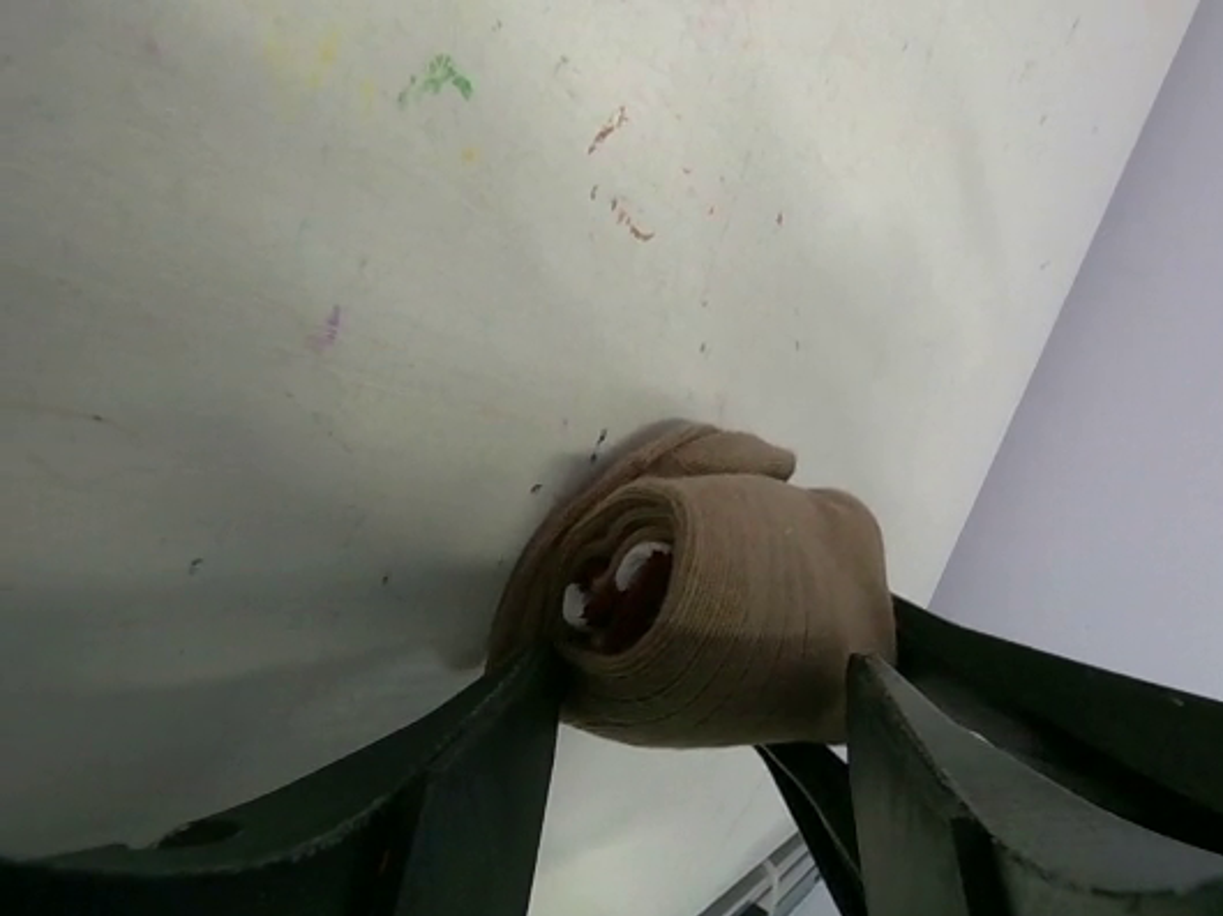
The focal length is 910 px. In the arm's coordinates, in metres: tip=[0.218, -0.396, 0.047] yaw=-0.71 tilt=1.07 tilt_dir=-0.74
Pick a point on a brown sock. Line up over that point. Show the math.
Brown sock: at (721, 647)
Going straight down, the gripper lands at: (633, 634)
Error right in the picture: about -0.001 m
Error up in the picture: about 0.010 m
Picture right, in the arm's axes = (cos(yaw), sin(yaw)) = (cos(-0.71), sin(-0.71)) = (0.758, -0.652)
Picture up, in the arm's axes = (-sin(yaw), cos(yaw)) = (0.652, 0.758)
Move = error right * picture right + error up * picture up = -0.001 * (0.758, -0.652) + 0.010 * (0.652, 0.758) = (0.006, 0.008) m
New position = tip + move = (0.218, -0.396) + (0.006, 0.008) = (0.224, -0.388) m
Distance to move = sqrt(0.006^2 + 0.008^2) = 0.010 m
Lined up before the move (within 0.02 m)? 0.010 < 0.02, so yes
